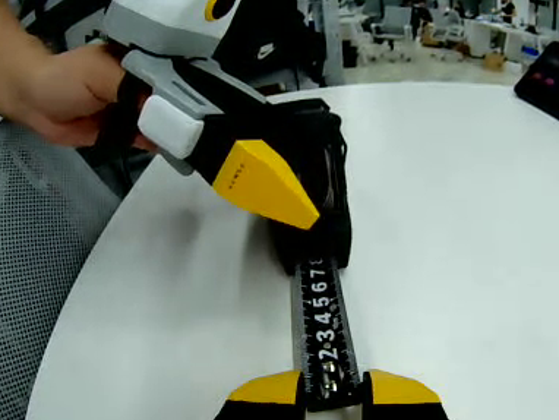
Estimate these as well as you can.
> Find the distance between the surface at (463, 30) and the surface at (420, 338). (Unit: inches)
207 inches.
> Tell me: the surface at (463, 30) or the surface at (294, 271), which is nearer the camera?
The surface at (294, 271).
> Am I right that the surface at (189, 255) is closer to the camera than the surface at (420, 338), or not?
No.
> How far into the scene is the surface at (486, 166), counting from the camera in inches?
10 inches.
> Depth comparison between the surface at (514, 313) and the surface at (104, 368): which is farther?
The surface at (104, 368).
> Estimate the true distance between the surface at (104, 368) and the surface at (294, 271). (Unit: inches)
5 inches.
> How far off is the surface at (514, 313) from the surface at (486, 166) in inches?
7 inches.
